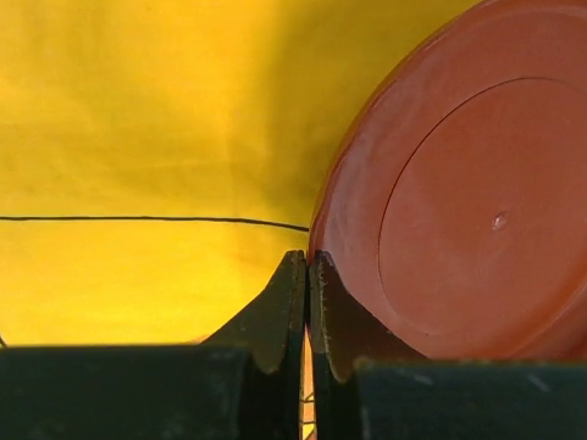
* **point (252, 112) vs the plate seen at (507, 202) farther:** The plate seen at (507, 202).
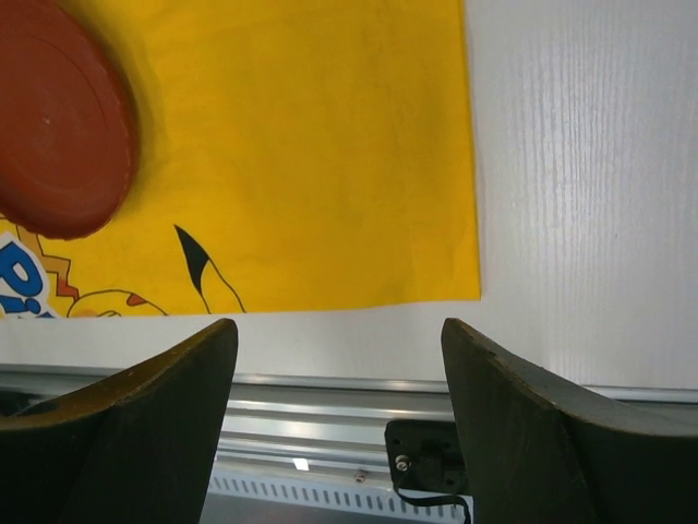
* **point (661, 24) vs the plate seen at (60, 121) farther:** The plate seen at (60, 121).
